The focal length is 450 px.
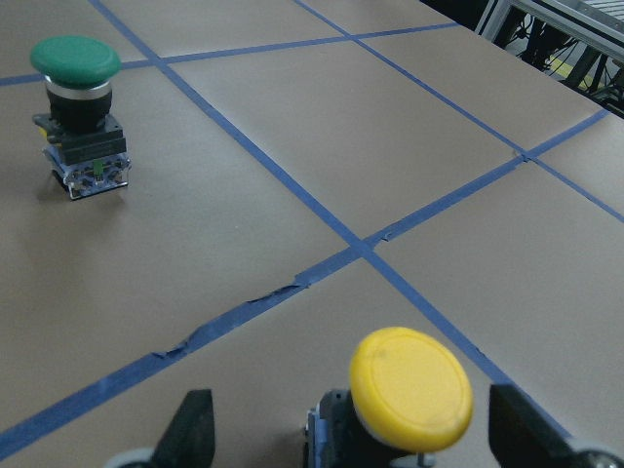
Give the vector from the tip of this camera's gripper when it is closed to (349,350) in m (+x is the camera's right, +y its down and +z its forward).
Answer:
(0.006, 0.001, 0.067)

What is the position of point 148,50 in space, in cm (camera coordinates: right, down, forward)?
(-14.0, -15.6, 38.4)

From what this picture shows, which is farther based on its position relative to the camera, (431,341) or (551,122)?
(551,122)

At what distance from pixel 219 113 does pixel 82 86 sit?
0.14 m

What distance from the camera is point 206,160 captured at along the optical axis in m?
0.30

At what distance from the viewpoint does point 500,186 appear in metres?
0.37

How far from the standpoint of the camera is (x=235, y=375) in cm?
20.3

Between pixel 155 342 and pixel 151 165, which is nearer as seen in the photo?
pixel 155 342

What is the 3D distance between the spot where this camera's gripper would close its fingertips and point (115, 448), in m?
0.09

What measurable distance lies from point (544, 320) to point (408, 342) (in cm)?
17.5

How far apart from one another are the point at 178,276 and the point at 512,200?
266 mm

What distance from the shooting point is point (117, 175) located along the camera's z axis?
25.8cm

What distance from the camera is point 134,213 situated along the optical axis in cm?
25.4

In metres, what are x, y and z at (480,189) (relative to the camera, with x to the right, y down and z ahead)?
(0.132, -0.035, 0.361)

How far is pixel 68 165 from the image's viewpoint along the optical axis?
232 mm

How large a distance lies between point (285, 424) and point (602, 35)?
128.1 centimetres

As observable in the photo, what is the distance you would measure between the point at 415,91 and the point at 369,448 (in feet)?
1.28

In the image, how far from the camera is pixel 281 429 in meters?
0.19

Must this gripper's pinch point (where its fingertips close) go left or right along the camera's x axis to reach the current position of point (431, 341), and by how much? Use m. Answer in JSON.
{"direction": "right", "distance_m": 0.026}

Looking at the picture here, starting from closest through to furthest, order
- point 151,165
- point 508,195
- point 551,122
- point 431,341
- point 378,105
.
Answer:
point 431,341 → point 151,165 → point 508,195 → point 378,105 → point 551,122

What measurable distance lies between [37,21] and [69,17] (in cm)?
2.8

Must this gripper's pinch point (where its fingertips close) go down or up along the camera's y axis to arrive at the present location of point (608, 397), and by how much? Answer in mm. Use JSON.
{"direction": "down", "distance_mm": 32}

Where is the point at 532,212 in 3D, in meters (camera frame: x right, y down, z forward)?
(0.172, -0.017, 0.357)

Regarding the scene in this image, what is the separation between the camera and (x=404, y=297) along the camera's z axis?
26.1cm

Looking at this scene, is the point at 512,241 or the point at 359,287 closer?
the point at 359,287

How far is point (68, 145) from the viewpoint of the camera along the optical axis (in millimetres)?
226

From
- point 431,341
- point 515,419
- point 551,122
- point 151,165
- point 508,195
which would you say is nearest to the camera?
point 515,419
